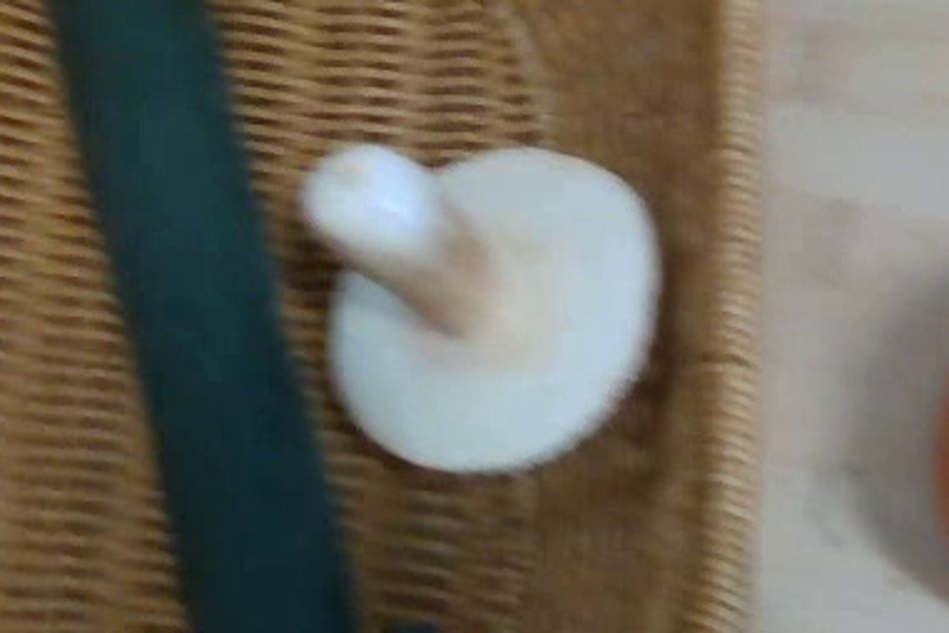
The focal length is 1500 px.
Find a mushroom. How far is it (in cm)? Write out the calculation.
Position in the image: (491, 322)
Endpoints: (474, 472), (482, 156)
Span in pixels = sqrt((482 - 474)**2 + (472 - 156)**2) = 316 px
Actual span ~ 7.1 cm
Distance from the camera = focal length * actual span / span in pixels = 1500 * 7.1 / 316 = 33.7 cm
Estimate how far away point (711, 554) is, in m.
0.276
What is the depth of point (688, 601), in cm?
28.2
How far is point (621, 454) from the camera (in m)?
0.336
